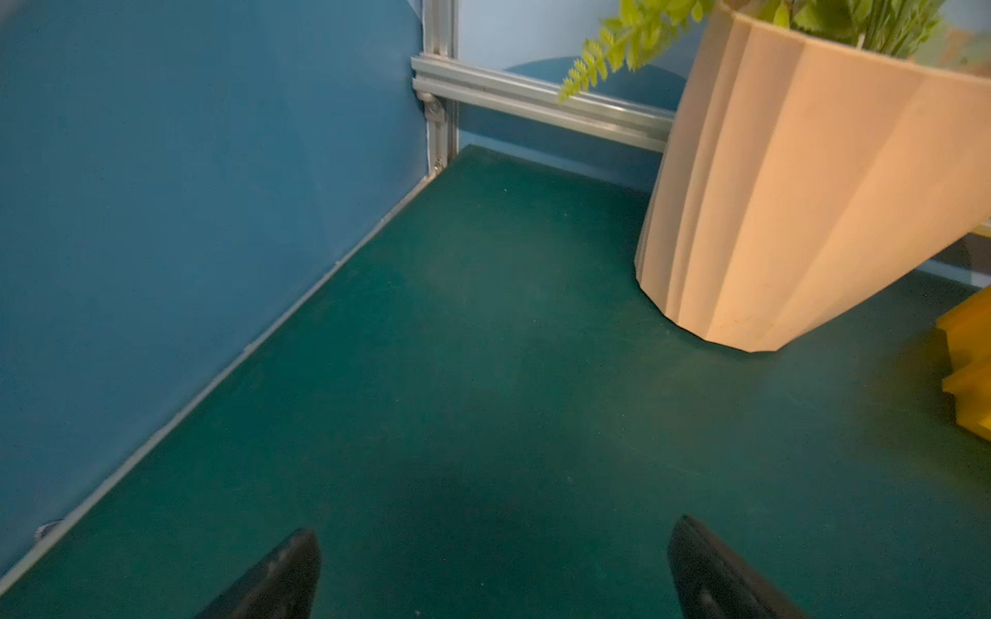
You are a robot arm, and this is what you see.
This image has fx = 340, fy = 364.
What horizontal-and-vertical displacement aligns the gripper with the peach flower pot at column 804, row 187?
right: 6.7 inches; up: 2.9 inches
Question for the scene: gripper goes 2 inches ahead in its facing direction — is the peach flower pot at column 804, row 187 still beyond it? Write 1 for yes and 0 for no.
1
